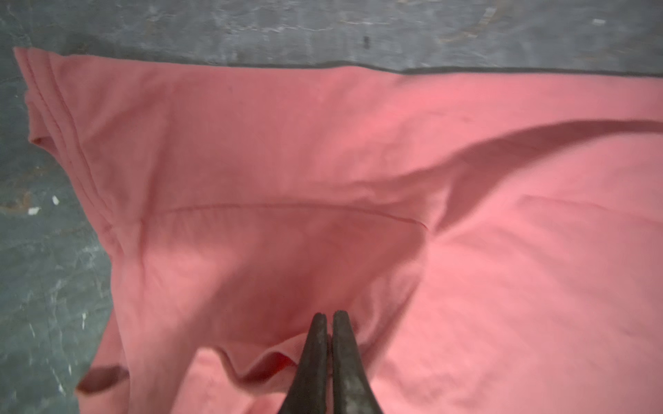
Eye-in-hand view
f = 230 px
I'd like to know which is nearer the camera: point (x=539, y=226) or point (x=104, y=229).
point (x=104, y=229)
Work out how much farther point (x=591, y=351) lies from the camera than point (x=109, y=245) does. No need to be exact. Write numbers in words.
twenty-five millimetres
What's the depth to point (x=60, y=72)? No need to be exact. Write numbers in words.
one hundred forty-nine millimetres
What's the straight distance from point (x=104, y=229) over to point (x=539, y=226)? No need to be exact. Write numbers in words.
three hundred fifteen millimetres
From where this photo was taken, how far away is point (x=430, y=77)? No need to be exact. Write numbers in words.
one hundred eighty-four millimetres
